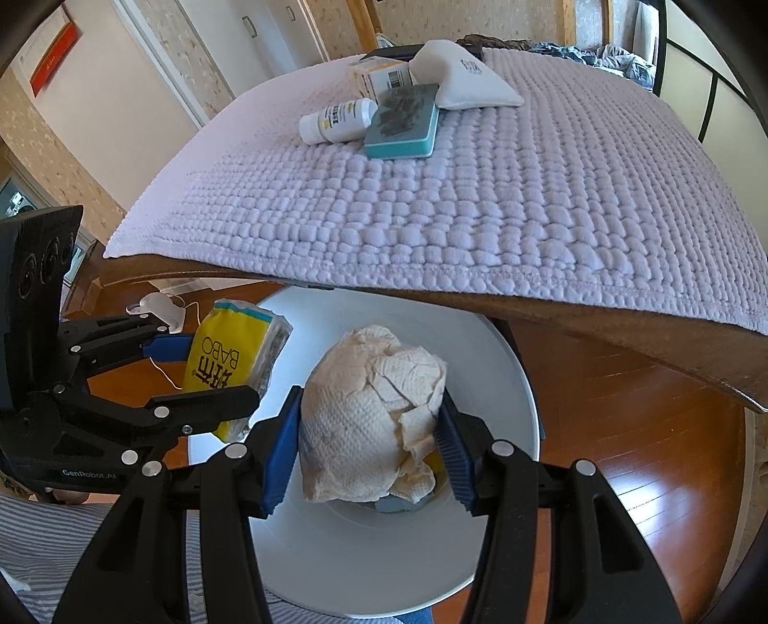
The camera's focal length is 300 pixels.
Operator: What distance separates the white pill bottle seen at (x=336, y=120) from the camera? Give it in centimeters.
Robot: 18.0 centimeters
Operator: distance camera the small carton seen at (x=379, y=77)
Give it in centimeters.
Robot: 18.5 centimeters
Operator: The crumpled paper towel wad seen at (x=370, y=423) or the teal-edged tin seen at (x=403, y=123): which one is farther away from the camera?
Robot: The teal-edged tin
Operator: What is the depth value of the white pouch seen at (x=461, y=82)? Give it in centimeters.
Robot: 15.9 centimeters
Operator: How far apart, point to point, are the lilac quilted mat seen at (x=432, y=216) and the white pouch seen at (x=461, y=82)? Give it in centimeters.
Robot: 13.0 centimeters
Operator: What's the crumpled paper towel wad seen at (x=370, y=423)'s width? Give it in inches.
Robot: 1.9 inches
